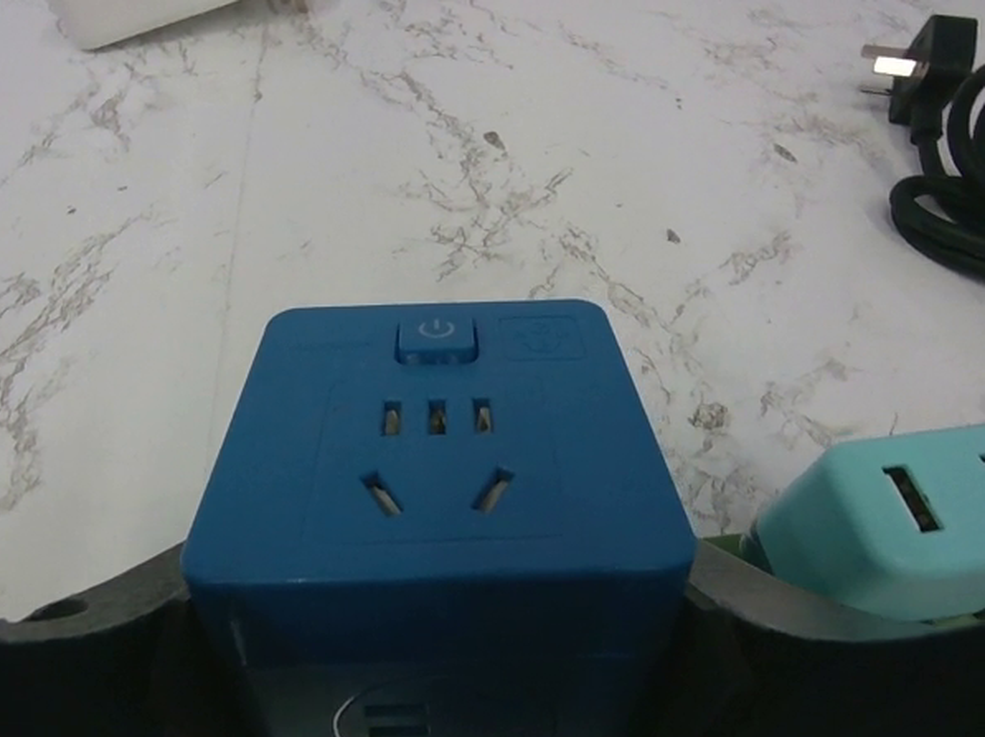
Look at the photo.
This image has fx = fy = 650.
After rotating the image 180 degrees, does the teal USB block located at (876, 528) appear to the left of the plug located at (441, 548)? Yes
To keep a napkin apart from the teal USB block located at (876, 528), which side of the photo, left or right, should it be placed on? Left
